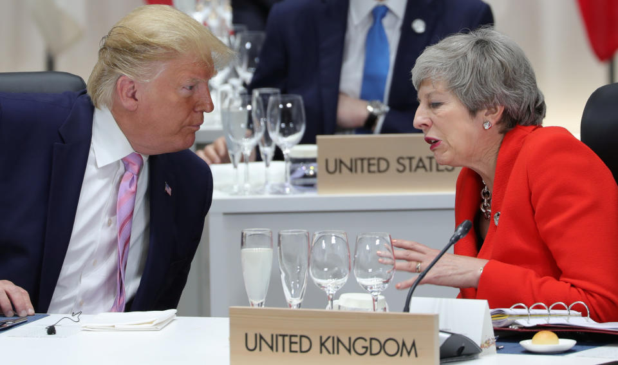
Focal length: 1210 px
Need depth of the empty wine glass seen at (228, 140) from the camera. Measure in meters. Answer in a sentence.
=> The empty wine glass seen at (228, 140) sits about 2.68 m away.
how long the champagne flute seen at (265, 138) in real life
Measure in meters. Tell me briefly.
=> About 0.23 m, I think.
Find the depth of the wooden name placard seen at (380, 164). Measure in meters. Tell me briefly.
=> About 2.60 m.
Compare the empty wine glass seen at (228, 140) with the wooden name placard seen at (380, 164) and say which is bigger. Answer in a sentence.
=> The wooden name placard is the bigger object.
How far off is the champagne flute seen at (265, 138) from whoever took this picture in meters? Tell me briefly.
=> 2.69 m from the camera.
